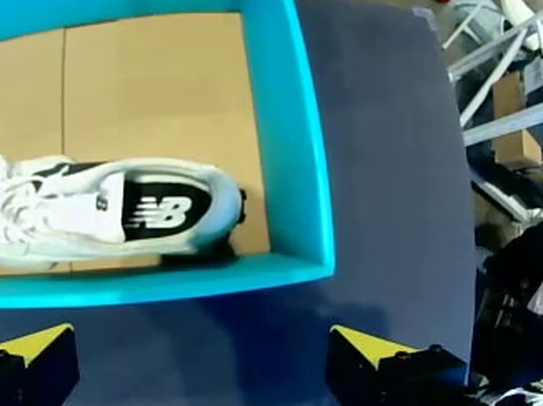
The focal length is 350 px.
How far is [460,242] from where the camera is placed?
17.75 inches

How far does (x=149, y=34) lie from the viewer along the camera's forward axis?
13.77 inches

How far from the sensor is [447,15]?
1.569 meters

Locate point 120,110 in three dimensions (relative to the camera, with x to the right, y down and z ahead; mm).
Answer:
(-156, -99, 337)

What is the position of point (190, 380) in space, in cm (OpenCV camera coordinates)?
(-8.0, 19.3, 33.8)

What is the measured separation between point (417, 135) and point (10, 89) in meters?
0.510

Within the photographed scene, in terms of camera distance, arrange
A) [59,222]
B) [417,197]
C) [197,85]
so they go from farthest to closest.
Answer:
[417,197] > [197,85] > [59,222]

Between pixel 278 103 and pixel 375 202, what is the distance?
7.30 inches

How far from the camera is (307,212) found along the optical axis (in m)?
0.268

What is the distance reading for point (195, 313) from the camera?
345 millimetres

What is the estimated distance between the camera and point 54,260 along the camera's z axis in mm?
243

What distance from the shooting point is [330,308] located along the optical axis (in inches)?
15.23

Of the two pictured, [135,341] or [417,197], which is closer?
[135,341]

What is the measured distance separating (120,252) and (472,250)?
0.467 m

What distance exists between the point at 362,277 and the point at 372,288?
2.1 cm

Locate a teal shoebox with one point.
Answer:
(105, 278)

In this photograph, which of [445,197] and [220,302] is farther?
[445,197]

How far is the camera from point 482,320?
1.284 meters
